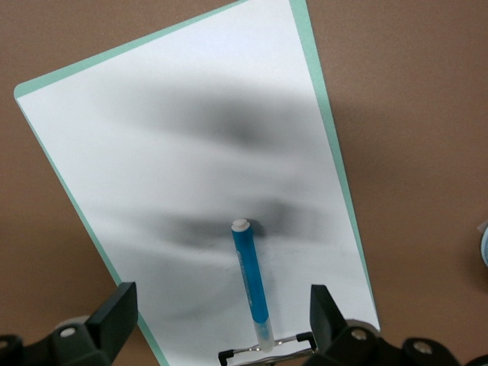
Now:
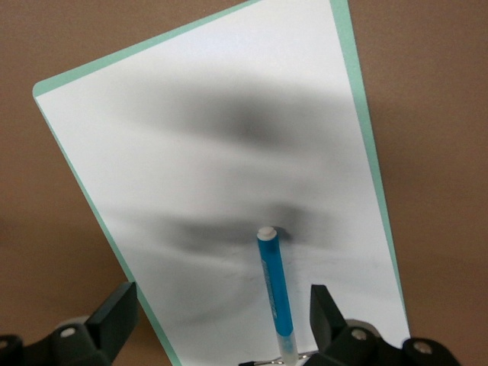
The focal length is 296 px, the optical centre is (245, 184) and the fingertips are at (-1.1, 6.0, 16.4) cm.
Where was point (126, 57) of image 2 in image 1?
[104, 60]
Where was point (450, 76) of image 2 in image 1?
[402, 78]
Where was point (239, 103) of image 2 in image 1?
[213, 103]
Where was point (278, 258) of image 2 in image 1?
[252, 248]
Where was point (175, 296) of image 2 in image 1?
[158, 291]
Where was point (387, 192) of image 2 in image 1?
[351, 185]
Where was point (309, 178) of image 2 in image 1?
[285, 173]
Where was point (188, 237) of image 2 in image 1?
[170, 232]
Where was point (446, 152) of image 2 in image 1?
[402, 148]
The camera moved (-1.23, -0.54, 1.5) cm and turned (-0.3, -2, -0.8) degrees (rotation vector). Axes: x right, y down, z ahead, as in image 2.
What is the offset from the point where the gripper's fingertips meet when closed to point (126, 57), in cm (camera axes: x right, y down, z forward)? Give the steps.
In image 1: (104, 60)
Lens distortion: small
Without the rotation = (104, 60) rotated by (0.3, 2, 0.8) degrees = (118, 58)
Shift in x = 118 − 126 = -8 px, too small to triangulate
Depth ≈ 20.0 cm
Right of the camera = (x − centre x) × depth / focal length = (126 − 245) × 20.0 / 296 = -8.0 cm
Down from the camera = (y − centre y) × depth / focal length = (57 − 184) × 20.0 / 296 = -8.6 cm
From the fingertips = (right, down, depth) − fingertips = (-8.0, -8.6, 20.0) − (-1.1, 6.0, 16.4) = (-6.9, -14.6, 3.6) cm
Between the fingers? no
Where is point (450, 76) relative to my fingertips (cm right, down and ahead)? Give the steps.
In image 1: (402, 78)
Lens distortion: small
Without the rotation = (402, 78) rotated by (0.3, 2, 0.8) degrees = (417, 76)
Shift in x = 417 − 450 = -33 px
Pixels from centre = 417 − 245 = 172 px
Depth = (focal length × move right − pixels from centre × move ahead) / shift = (296 × (-1.23) − 172 × 1.5) / (-33) = (-364.08 − 258) / (-33) = -622.08 / (-33) = 18.9 cm
Right of the camera ≈ 13.3 cm
Down from the camera ≈ -6.9 cm
From the fingertips = (right, down, depth) − fingertips = (13.3, -6.9, 18.9) − (-1.1, 6.0, 16.4) = (14.4, -12.9, 2.5) cm
Between the fingers? no
